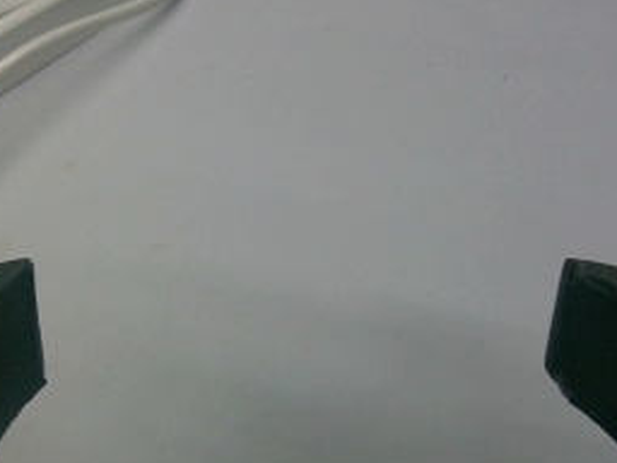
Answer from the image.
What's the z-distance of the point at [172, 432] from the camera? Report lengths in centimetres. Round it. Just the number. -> 14
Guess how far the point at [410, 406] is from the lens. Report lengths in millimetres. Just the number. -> 143
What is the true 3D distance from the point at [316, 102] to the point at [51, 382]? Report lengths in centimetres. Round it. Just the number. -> 15
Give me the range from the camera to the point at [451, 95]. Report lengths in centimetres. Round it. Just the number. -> 22
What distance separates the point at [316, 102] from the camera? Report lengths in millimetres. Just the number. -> 220
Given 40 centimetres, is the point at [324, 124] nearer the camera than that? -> Yes
